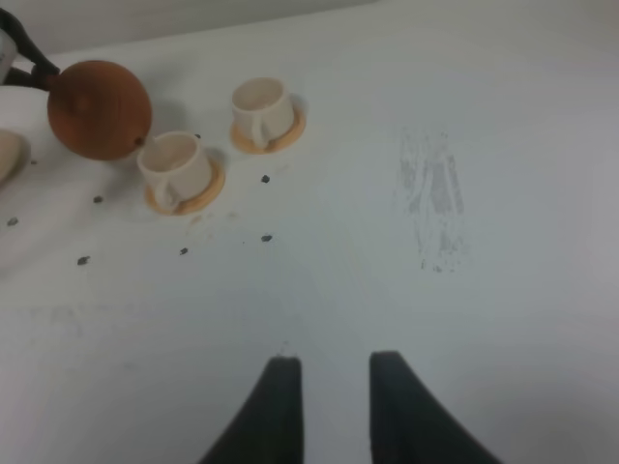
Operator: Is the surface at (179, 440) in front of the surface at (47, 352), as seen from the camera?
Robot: yes
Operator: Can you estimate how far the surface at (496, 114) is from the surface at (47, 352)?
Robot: around 428 mm
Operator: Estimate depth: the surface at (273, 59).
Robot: around 656 mm
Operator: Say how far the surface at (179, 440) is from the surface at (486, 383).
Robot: around 202 mm
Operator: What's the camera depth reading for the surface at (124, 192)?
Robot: around 555 mm
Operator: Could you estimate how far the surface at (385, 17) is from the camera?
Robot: around 667 mm
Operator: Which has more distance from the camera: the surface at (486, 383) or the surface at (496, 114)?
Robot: the surface at (496, 114)
